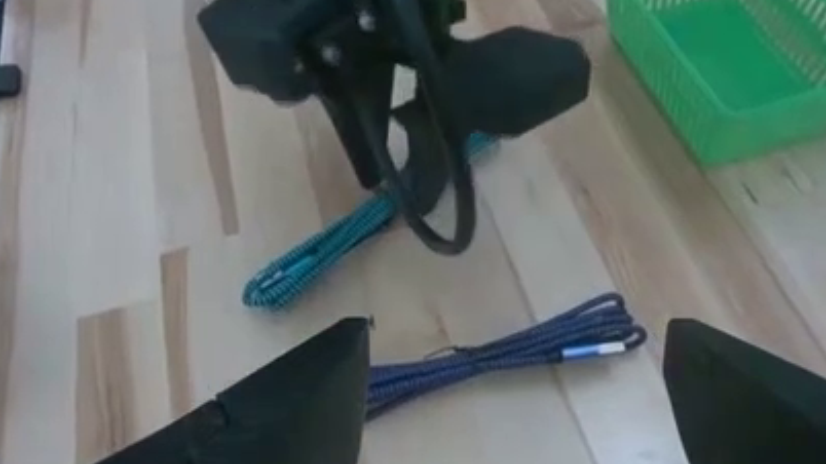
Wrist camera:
To point the jaws dead-on at the green basket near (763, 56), how much should they move horizontally and vertically in the tool frame (mm)? Roughly is fine. -> The horizontal and vertical correction to target the green basket is 183 mm to the right and 10 mm up.
What's the approach-axis offset to the green basket from the fingertips (mm)? Roughly is fine. -> In the pointing direction, the distance still to close between the jaws and the green basket is 335 mm.
